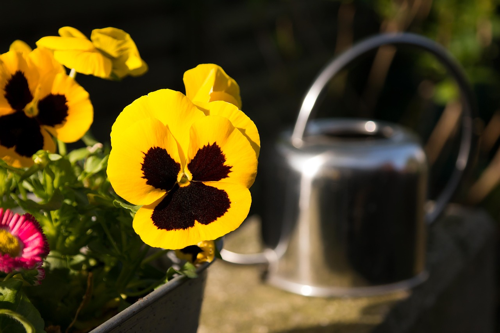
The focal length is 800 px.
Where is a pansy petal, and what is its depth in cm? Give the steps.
Location: (193, 215)
Endpoints: (136, 231), (251, 198)
Size in pixels = √((251 - 136)² + (231 - 198)²) = 120 px
True size ≈ 4.6 cm
Depth = focal length × true size / size in pixels = 800 × 4.6 / 120 = 30.7 cm
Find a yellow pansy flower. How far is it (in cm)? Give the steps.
Location: (182, 168)
Endpoints: (140, 98), (221, 234)
Size in pixels = √((221 - 140)² + (234 - 98)²) = 158 px
True size ≈ 6.1 cm
Depth = focal length × true size / size in pixels = 800 × 6.1 / 158 = 30.9 cm
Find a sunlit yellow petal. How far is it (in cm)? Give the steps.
Location: (198, 228)
Endpoints: (141, 237), (250, 204)
Size in pixels = √((250 - 141)² + (237 - 204)²) = 114 px
True size ≈ 4.4 cm
Depth = focal length × true size / size in pixels = 800 × 4.4 / 114 = 30.9 cm
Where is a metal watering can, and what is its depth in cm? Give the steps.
Location: (353, 195)
Endpoints: (301, 293), (433, 41)
Size in pixels = √((433 - 301)² + (293 - 41)²) = 284 px
True size ≈ 20.9 cm
Depth = focal length × true size / size in pixels = 800 × 20.9 / 284 = 58.9 cm
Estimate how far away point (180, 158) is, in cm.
31.2
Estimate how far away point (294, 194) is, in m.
0.592
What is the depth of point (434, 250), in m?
0.697
